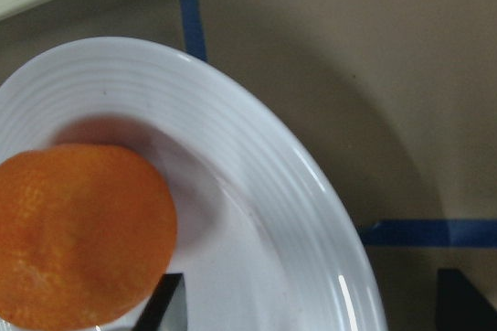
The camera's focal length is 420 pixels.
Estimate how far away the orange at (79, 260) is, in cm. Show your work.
Real size ~ 6.5 cm
Opposite edges: (79, 144), (79, 327)
Size in the image = 327 - 144 = 183 px
Distance = focal length * real size / size in the image = 420 * 6.5 / 183 = 14.9 cm
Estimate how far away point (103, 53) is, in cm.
16.1
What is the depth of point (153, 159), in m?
0.181
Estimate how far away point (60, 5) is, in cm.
21.2
